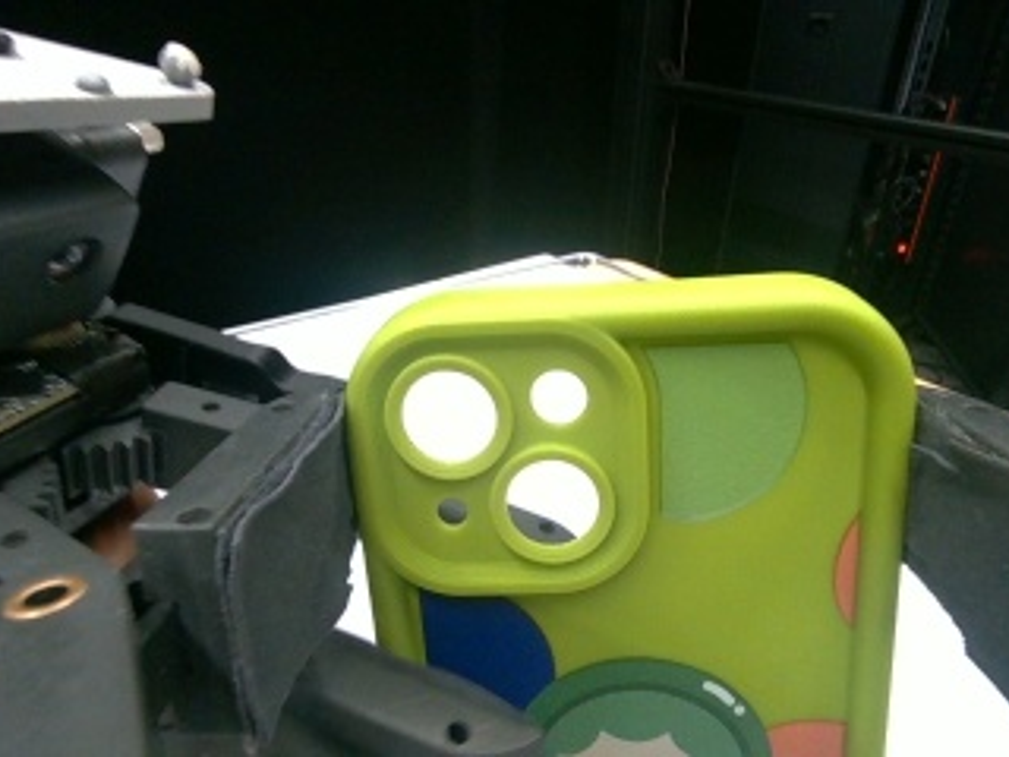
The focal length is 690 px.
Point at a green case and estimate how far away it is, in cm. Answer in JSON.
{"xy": [629, 443], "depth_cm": 8.7}
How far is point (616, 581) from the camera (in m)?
0.094
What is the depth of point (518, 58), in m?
1.130
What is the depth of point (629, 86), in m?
1.313
